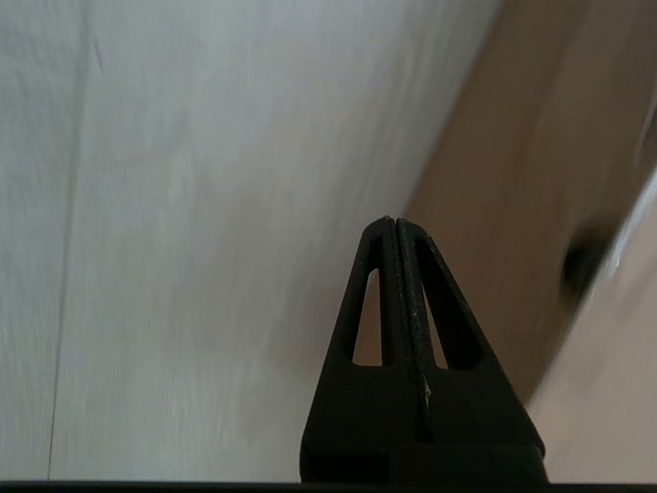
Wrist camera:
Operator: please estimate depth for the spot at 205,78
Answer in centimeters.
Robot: 22.5 cm
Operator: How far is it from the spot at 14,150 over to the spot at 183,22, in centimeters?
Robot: 10.9 cm
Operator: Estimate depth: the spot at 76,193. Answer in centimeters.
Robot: 24.5 cm
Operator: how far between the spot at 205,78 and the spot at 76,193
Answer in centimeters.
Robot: 9.4 cm
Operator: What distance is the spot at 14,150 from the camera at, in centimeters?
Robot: 23.4 cm
